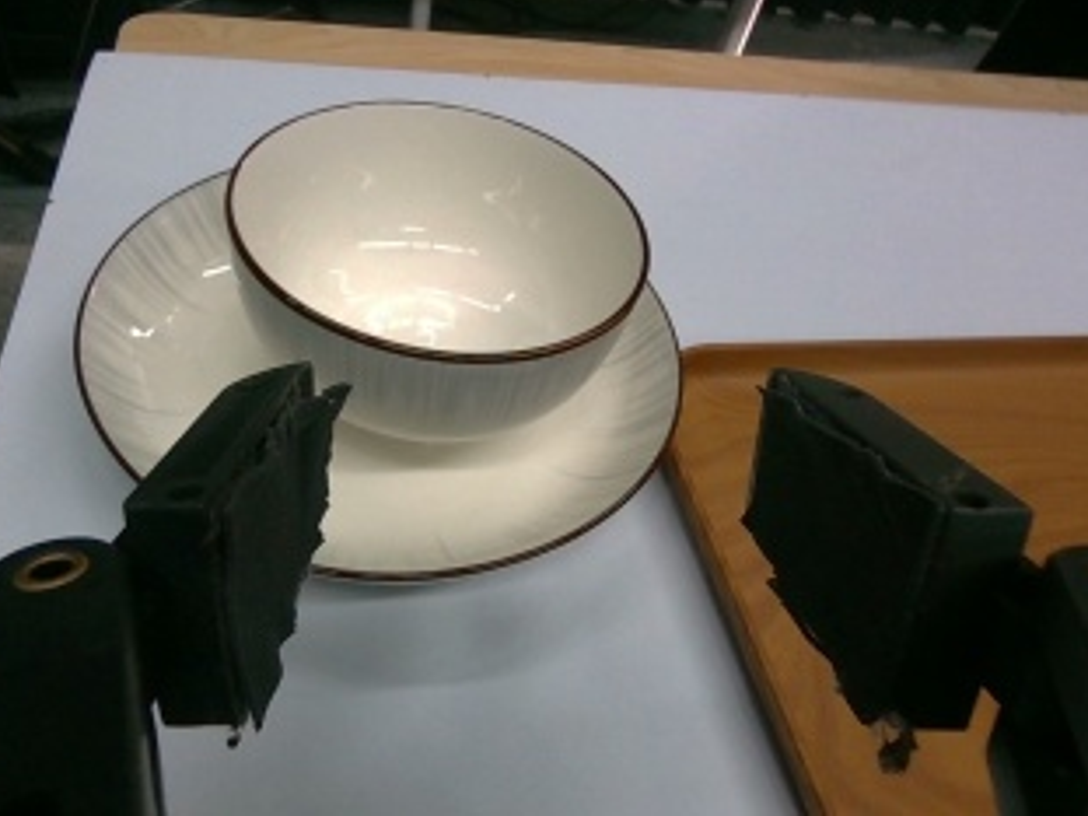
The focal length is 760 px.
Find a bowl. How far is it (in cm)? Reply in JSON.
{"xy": [428, 222], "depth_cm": 25.0}
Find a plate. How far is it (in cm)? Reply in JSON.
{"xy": [446, 509], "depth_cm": 21.7}
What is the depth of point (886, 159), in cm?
42.1
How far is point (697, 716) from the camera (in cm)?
19.7
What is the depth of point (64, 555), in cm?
6.8
